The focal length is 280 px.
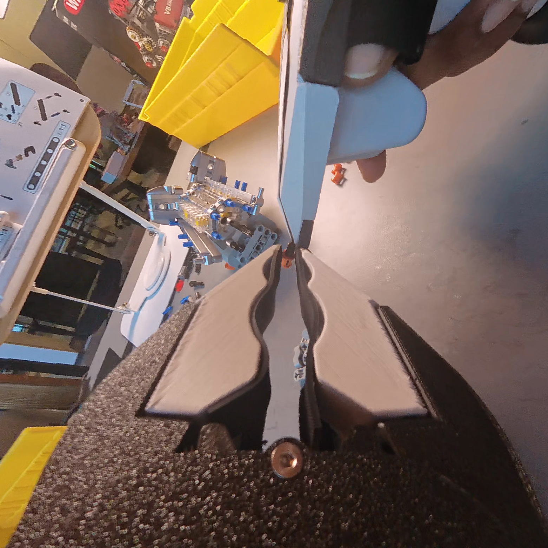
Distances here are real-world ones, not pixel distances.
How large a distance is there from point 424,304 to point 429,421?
106mm

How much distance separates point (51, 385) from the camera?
2.15 metres

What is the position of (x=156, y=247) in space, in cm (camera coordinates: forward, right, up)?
(49.7, -19.8, 4.3)

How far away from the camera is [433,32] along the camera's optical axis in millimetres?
123

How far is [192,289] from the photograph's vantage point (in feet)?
1.20

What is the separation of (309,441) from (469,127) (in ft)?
0.70

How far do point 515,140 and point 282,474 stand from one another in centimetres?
19.5

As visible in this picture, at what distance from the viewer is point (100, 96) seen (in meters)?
1.75

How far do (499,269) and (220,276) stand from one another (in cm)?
25.8

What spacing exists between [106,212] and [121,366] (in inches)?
211.11

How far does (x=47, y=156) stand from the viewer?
0.35m

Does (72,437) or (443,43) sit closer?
(72,437)

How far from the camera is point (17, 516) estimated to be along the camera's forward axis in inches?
15.37

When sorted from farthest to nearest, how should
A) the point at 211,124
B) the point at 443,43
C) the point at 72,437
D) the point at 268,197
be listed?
the point at 211,124 > the point at 268,197 > the point at 443,43 > the point at 72,437

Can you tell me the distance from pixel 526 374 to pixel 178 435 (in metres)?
0.14

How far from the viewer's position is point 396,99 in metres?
0.12

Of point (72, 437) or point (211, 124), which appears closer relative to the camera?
point (72, 437)

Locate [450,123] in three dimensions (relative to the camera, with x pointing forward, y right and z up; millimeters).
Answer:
(180, 115, 98)

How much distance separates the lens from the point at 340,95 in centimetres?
11.3

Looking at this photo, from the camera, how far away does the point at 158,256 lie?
46.7cm

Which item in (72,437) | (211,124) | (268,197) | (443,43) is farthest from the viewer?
(211,124)

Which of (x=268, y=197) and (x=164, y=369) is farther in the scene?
(x=268, y=197)

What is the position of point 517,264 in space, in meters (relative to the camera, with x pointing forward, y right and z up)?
(0.127, 0.116, 0.004)
